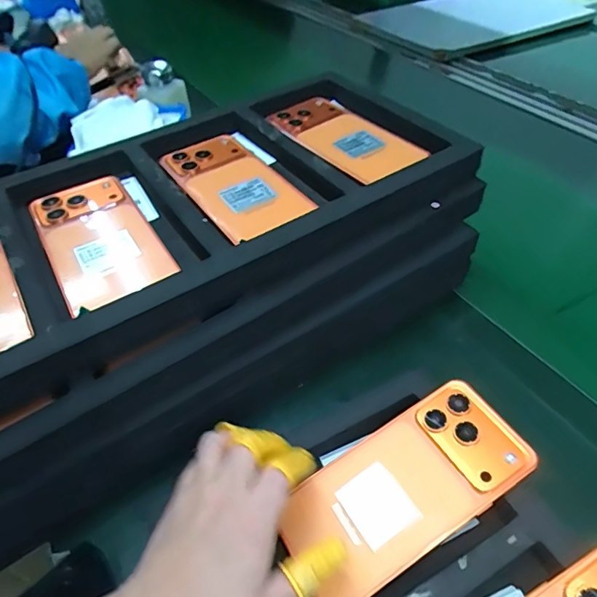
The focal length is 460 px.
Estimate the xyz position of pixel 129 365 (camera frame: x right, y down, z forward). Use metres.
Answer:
(-0.106, 0.042, 0.290)

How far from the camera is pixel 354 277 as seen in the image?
358mm

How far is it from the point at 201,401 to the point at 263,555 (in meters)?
0.12

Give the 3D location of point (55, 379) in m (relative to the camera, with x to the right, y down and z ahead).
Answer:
(-0.144, 0.048, 0.274)

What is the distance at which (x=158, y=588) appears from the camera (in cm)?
22.3

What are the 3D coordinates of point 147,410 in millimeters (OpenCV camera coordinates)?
(-96, 71, 295)

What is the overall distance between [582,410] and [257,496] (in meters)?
0.26

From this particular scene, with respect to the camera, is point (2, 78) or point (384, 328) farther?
point (2, 78)

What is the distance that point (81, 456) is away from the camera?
0.28 m

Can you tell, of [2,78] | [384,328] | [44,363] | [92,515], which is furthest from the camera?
[2,78]

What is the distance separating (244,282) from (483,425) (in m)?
0.19

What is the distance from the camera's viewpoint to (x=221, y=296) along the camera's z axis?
31.1 centimetres

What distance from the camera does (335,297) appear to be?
353mm

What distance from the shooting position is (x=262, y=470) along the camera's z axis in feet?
0.85

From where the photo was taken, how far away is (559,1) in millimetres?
1200

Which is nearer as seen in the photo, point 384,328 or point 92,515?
point 92,515

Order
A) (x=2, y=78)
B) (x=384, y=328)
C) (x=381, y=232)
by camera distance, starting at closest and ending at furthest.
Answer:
(x=381, y=232), (x=384, y=328), (x=2, y=78)

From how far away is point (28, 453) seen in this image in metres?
0.26

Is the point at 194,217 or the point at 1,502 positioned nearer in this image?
the point at 1,502

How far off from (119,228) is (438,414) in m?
0.28

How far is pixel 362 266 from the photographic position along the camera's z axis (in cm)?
36.0

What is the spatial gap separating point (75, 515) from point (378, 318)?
0.856 ft

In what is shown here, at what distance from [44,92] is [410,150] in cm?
45.8
